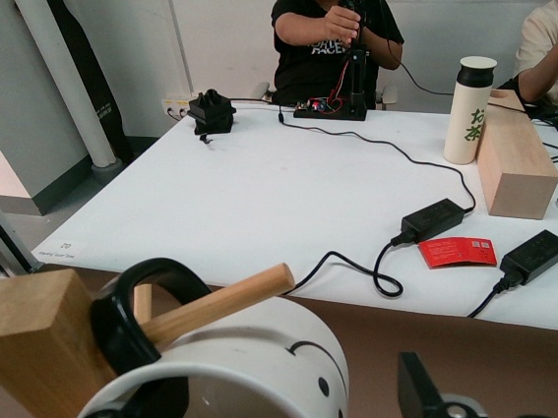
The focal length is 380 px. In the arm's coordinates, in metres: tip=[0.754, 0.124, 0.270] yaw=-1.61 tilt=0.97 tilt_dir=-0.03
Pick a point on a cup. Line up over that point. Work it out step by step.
Cup: at (256, 353)
Going straight down, the gripper lands at: (294, 363)
Offset right in the image ≈ -0.010 m
Offset up in the image ≈ -0.014 m (as if seen from straight overhead; perspective puts the point's pixel above the landing spot)
Image right, in the arm's axes = (cos(yaw), sin(yaw)) = (cos(-1.61), sin(-1.61)) = (-0.039, -0.999)
Image up, in the arm's axes = (-sin(yaw), cos(yaw)) = (0.999, -0.039)
Move = offset right * image right + offset up * image up = -0.010 * (-0.039, -0.999) + (-0.014) * (0.999, -0.039) = (-0.014, 0.011) m
Goal = tip + move = (0.754, 0.124) + (-0.014, 0.011) = (0.740, 0.135) m
Length of the move = sqrt((-0.014)^2 + 0.011^2) = 0.018 m
Lined up already (within 0.02 m)? 0.018 < 0.02, so yes
